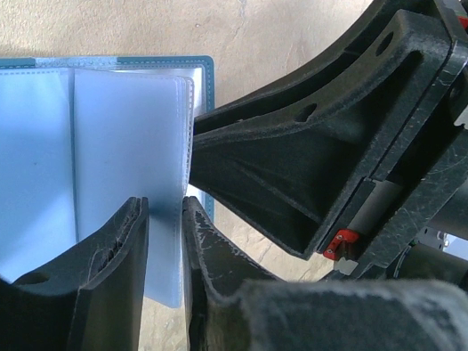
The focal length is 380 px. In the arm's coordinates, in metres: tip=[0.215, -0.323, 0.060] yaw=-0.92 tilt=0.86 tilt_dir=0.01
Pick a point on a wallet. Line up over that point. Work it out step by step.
Wallet: pixel (10, 143)
Spot straight below the gripper: (164, 205)
Offset right in the picture ≈ -0.048 m
Offset up in the picture ≈ 0.024 m
Picture right, in the arm's axes = (cos(yaw), sin(yaw)) = (cos(-0.92), sin(-0.92)) = (0.606, -0.796)
Picture up, in the arm's axes = (-sin(yaw), cos(yaw)) = (0.796, 0.606)
Move = offset right · picture right + offset up · picture up = -0.048 · (0.606, -0.796) + 0.024 · (0.796, 0.606) = (-0.010, 0.053) m
Goal = tip + move = (0.215, -0.323) + (-0.010, 0.053) = (0.205, -0.270) m
Length of the move = √((-0.010)² + 0.053²) = 0.054 m
Lined up to begin with (within 0.02 m)? 0.054 ≥ 0.02, so no
